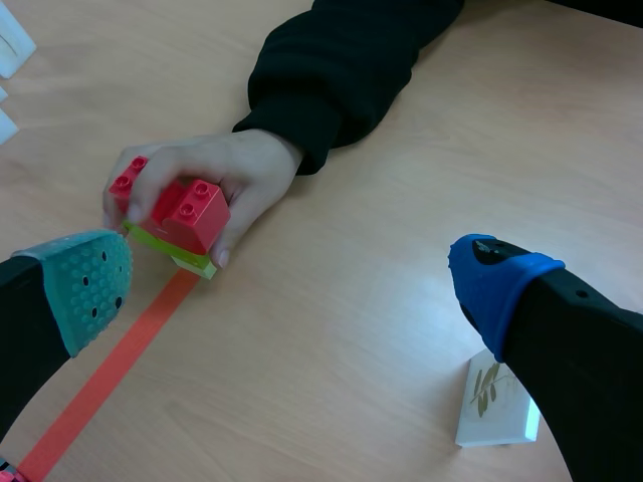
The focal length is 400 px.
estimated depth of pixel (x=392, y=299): 31.9 cm
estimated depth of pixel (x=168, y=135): 39.5 cm
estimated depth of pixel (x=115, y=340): 29.9 cm
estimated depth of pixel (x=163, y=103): 41.4 cm
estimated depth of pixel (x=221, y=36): 46.6 cm
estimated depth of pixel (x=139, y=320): 30.6 cm
